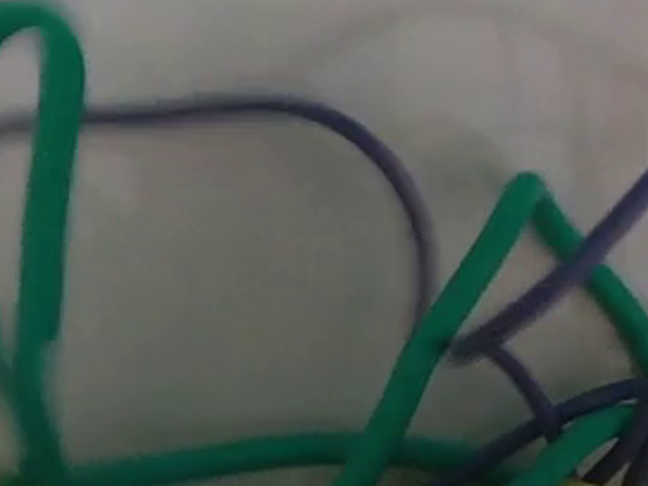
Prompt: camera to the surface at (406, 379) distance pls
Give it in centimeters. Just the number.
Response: 9.4

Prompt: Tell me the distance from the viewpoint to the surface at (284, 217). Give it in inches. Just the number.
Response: 3.7

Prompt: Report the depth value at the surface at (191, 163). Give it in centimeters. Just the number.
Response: 9.3

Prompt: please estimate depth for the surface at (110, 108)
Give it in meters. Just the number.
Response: 0.091

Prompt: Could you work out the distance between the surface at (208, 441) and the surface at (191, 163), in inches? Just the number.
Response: 1.1

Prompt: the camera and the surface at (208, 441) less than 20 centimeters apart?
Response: Yes

